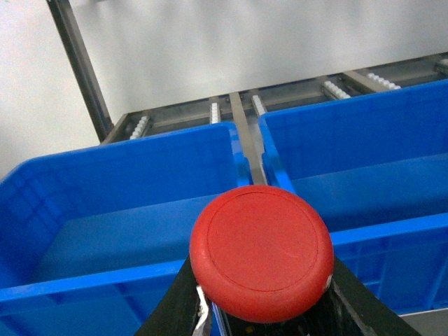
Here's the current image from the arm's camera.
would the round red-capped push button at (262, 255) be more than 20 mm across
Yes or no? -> yes
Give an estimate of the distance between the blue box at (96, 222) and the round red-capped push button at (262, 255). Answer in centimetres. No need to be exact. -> around 61 cm
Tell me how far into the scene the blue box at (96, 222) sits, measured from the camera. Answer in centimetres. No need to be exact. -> around 60 cm
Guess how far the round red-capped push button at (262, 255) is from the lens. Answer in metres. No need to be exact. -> around 0.07 m
